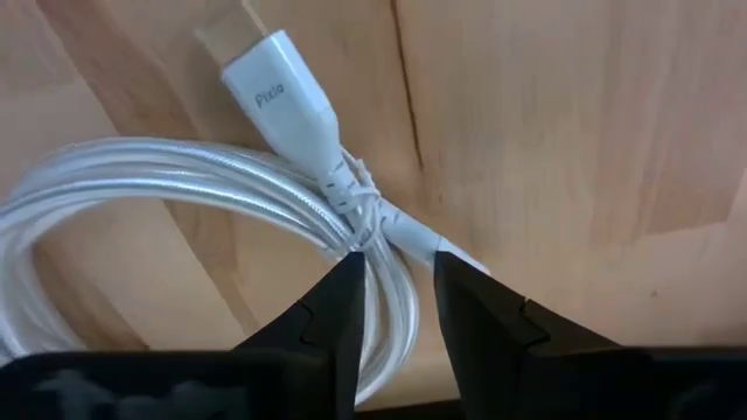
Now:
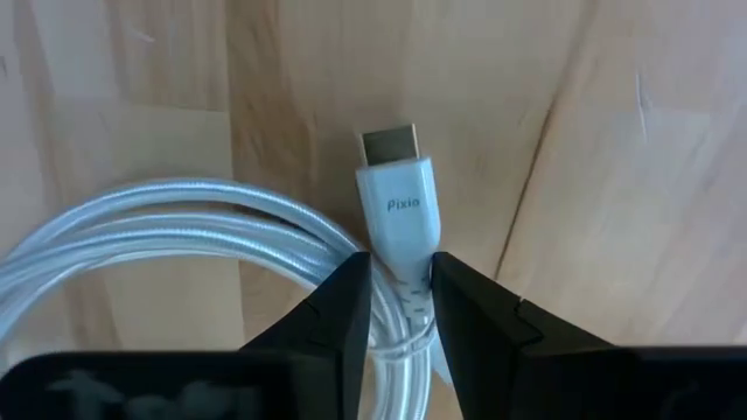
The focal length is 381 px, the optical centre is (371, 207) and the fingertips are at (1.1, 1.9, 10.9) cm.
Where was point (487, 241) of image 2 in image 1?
[391, 123]
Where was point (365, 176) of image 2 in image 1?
[224, 79]
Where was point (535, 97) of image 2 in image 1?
out of view
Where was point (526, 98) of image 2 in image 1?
out of view
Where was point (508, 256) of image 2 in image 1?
[421, 136]
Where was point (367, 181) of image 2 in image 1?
[227, 83]
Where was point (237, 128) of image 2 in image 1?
[97, 89]
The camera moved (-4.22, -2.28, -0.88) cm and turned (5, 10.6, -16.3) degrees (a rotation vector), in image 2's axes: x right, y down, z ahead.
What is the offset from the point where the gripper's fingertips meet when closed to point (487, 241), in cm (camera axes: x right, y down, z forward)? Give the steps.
Same point in image 1: (391, 123)
Lens distortion: small
Without the rotation = (391, 123) rotated by (-5, -10.6, 16.3) degrees = (339, 156)
Disparity in x = 339 − 487 = -148 px
Pixels from centre = 339 − 371 = -32 px
Depth = (focal length × move right − pixels from centre × move ahead) ÷ disparity = (381 × (-4.22) − (-32) × (-0.88)) ÷ (-148) = (-1607.82 − 28.16) ÷ (-148) = -1635.98 ÷ (-148) = 11.1 cm
Right of the camera = (x − centre x) × depth ÷ focal length = (487 − 371) × 11.1 ÷ 381 = 3.4 cm
Down from the camera = (y − centre y) × depth ÷ focal length = (241 − 207) × 11.1 ÷ 381 = 1.0 cm
Offset = (right, down, depth) − fingertips = (3.4, 1.0, 11.1) − (1.1, 1.9, 10.9) = (2.3, -0.9, 0.2) cm
Between the fingers? maybe
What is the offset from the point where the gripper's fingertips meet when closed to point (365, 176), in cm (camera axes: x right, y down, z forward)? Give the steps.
Same point in image 1: (224, 79)
Lens distortion: small
Without the rotation = (224, 79) rotated by (-5, -10.6, 16.3) degrees = (184, 58)
Disparity in x = 184 − 365 = -181 px
Pixels from centre = 184 − 371 = -187 px
Depth = (focal length × move right − pixels from centre × move ahead) ÷ disparity = (381 × (-4.22) − (-187) × (-0.88)) ÷ (-181) = (-1607.82 − 164.56) ÷ (-181) = -1772.38 ÷ (-181) = 9.8 cm
Right of the camera = (x − centre x) × depth ÷ focal length = (365 − 371) × 9.8 ÷ 381 = -0.2 cm
Down from the camera = (y − centre y) × depth ÷ focal length = (176 − 207) × 9.8 ÷ 381 = -0.8 cm
Offset = (right, down, depth) − fingertips = (-0.2, -0.8, 9.8) − (1.1, 1.9, 10.9) = (-1.3, -2.7, -1.1) cm
Between the fingers? no
